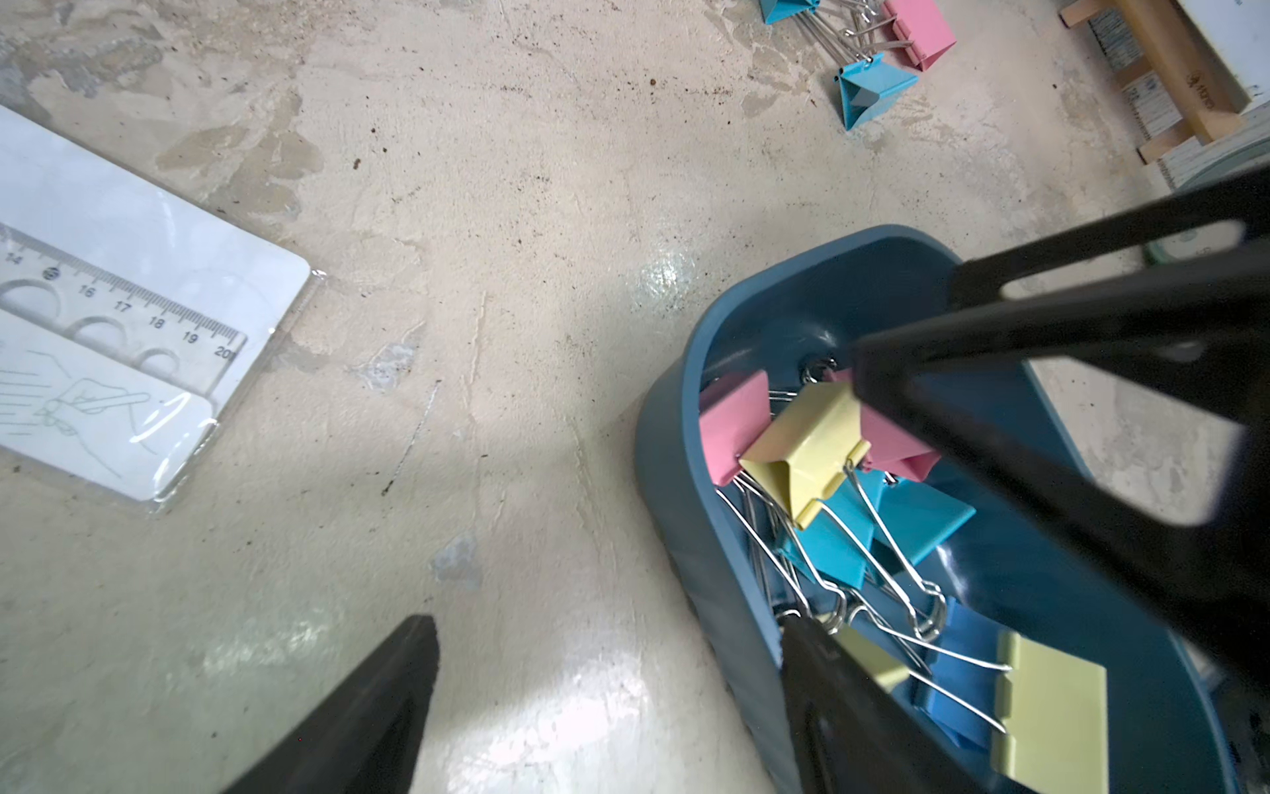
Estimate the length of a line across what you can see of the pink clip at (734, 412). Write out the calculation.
Physical span ≈ 3.8 cm
Endpoints: (731, 373), (739, 472)
Span in pixels = √((739 − 731)² + (472 − 373)²) = 99 px
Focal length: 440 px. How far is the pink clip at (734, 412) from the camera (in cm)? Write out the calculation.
Distance = focal length × physical span / span in pixels = 440 × 3.8 / 99 = 16.9 cm
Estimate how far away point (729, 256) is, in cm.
22.2
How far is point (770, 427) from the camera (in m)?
0.180
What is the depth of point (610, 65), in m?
0.226
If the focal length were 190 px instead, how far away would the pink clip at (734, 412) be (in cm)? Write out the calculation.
Distance = focal length × physical span / span in pixels = 190 × 3.8 / 99 = 7.3 cm
